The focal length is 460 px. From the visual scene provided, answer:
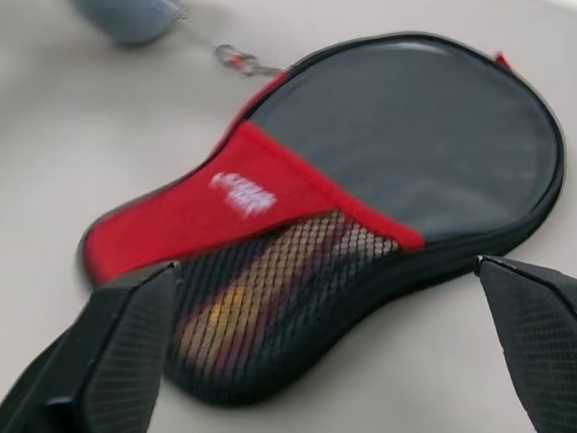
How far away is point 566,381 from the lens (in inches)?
2.85

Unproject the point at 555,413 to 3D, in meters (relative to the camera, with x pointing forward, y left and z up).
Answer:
(0.075, -0.046, -0.034)

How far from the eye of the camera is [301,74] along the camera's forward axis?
0.30 meters

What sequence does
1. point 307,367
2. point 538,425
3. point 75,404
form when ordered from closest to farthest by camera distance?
1. point 75,404
2. point 538,425
3. point 307,367

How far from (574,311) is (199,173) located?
7.93 inches

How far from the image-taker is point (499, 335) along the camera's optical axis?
9.8 cm

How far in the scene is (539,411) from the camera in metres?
0.08

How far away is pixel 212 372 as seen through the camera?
0.604 ft

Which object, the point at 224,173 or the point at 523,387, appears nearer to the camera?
the point at 523,387

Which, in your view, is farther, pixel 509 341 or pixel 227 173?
pixel 227 173

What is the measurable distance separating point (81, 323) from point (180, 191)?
0.17 metres

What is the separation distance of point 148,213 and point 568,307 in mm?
195

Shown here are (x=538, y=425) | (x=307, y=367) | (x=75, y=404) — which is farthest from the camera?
(x=307, y=367)

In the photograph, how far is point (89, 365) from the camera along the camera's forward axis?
61 mm

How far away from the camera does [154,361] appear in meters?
0.09

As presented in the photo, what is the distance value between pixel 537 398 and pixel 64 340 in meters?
0.08

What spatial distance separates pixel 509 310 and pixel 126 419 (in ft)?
0.25

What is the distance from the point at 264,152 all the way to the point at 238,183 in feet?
0.08

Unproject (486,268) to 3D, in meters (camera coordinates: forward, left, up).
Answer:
(0.104, -0.046, -0.012)

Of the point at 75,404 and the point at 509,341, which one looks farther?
the point at 509,341

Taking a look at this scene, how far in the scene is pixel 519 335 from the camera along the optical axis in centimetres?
8.8

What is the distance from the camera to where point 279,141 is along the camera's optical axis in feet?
0.88

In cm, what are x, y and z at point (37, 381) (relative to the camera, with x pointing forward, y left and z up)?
(5.9, 3.4, -2.3)
